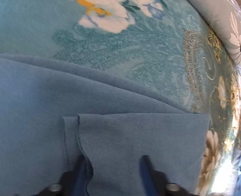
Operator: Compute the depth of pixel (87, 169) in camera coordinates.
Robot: 10.7 cm.
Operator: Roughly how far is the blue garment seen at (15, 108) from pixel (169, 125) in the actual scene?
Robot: 15.3 cm.
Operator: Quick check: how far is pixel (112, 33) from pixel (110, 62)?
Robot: 3.7 cm.
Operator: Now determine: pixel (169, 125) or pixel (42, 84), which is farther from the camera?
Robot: Pixel (169, 125).
